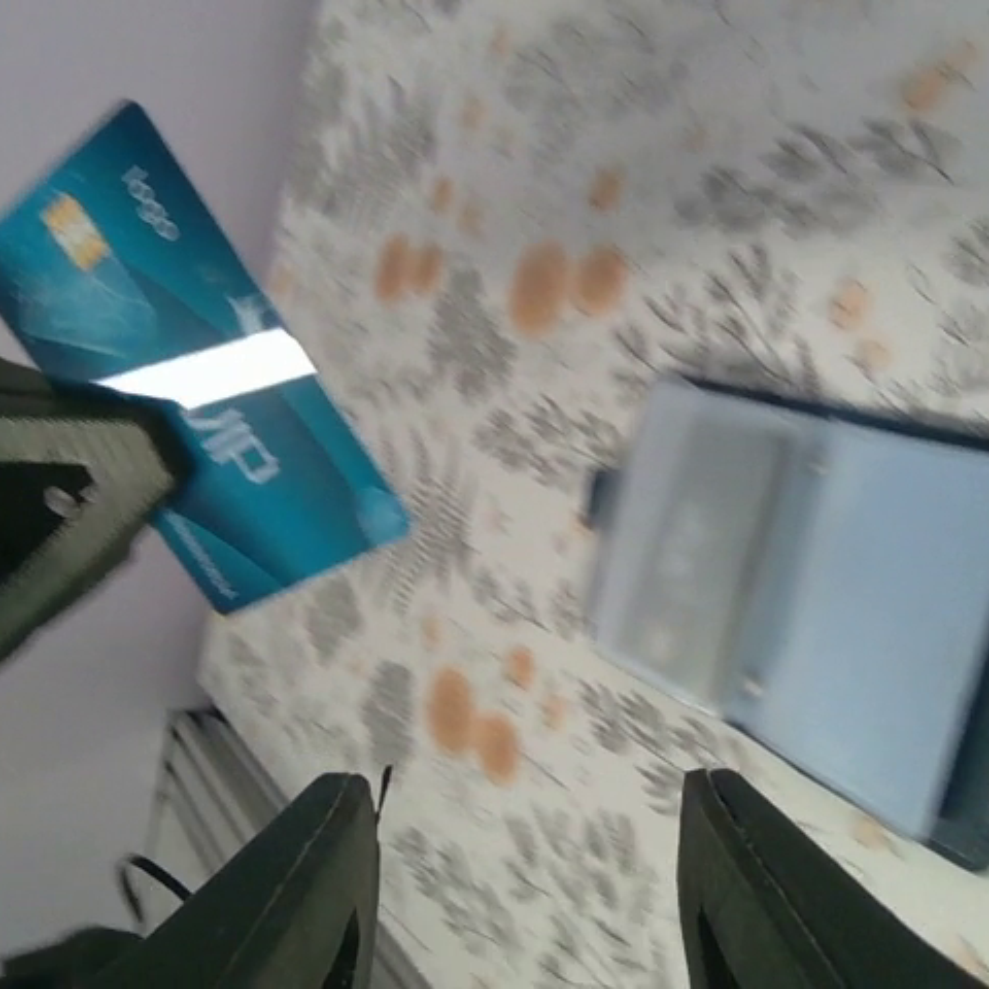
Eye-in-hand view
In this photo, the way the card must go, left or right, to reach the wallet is right.
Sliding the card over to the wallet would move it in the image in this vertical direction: down.
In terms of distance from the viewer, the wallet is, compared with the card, farther.
